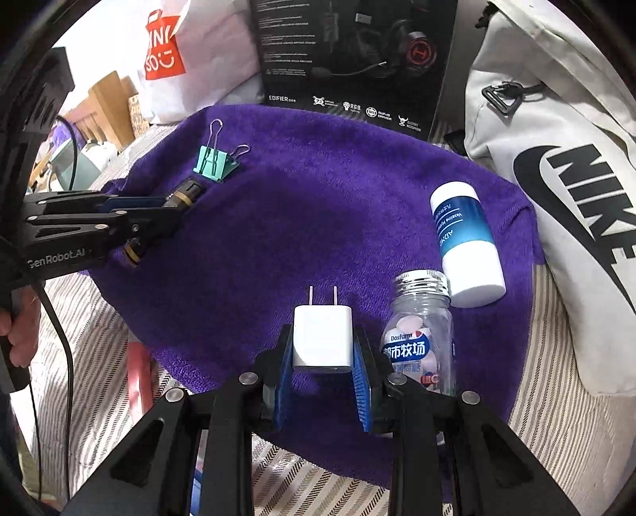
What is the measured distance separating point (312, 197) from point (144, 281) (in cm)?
14.2

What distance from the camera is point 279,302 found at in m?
0.14

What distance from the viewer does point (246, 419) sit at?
0.06 m

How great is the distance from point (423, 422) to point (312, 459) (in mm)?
71

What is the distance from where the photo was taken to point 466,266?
11.3 centimetres

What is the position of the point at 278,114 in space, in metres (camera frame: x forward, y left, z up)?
(0.190, 0.041, 0.143)

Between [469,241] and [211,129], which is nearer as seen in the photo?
[469,241]

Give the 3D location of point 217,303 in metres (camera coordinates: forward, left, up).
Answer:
(0.138, 0.064, -0.021)

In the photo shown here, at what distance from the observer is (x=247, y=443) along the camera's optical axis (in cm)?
5.1

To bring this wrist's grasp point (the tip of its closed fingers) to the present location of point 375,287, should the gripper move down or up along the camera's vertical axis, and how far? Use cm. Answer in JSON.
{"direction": "up", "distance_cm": 2.6}

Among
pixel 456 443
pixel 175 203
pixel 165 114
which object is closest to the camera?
pixel 456 443

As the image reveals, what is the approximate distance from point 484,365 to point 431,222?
0.339 ft

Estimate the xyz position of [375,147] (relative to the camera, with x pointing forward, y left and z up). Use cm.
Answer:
(17.5, -4.1, 9.8)

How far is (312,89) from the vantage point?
219 millimetres

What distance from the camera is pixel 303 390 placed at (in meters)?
0.11

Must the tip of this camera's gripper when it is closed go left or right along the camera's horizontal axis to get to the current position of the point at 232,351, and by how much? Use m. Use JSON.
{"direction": "left", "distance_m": 0.052}

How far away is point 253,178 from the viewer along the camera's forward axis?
18.8 centimetres

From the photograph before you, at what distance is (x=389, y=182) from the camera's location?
17.8 centimetres

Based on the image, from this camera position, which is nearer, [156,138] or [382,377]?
[382,377]

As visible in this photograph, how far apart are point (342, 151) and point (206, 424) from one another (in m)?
0.20

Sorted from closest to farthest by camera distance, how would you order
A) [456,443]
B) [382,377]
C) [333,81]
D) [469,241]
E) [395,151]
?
[456,443] → [382,377] → [469,241] → [395,151] → [333,81]

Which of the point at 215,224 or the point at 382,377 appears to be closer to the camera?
the point at 382,377

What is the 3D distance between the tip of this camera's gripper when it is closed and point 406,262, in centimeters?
6.8

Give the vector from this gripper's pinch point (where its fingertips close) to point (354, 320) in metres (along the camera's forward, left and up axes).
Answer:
(0.003, -0.016, 0.009)

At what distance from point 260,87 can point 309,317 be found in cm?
30.3

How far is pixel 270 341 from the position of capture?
0.418 feet

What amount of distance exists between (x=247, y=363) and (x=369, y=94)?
258mm
